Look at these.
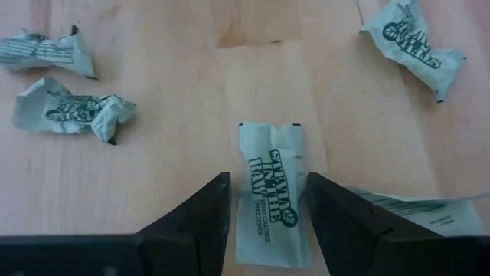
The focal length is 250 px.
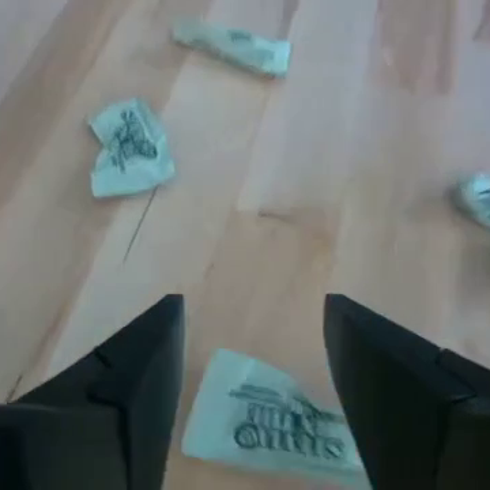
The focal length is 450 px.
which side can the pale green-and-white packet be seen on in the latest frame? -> left
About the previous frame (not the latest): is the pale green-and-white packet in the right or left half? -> left
